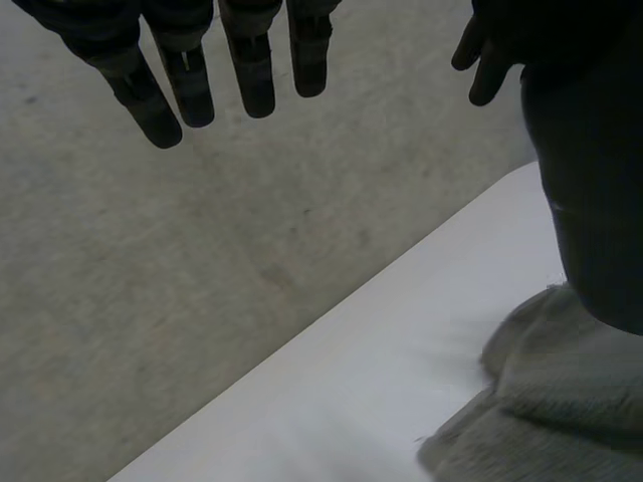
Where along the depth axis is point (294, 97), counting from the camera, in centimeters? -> 68.7 centimeters.
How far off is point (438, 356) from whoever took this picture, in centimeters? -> 38.1 centimeters.
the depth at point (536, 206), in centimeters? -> 61.0 centimeters.
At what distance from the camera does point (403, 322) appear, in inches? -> 19.2 inches.
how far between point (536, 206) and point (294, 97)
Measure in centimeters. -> 43.5 centimeters.
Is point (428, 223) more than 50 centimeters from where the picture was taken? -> Yes.
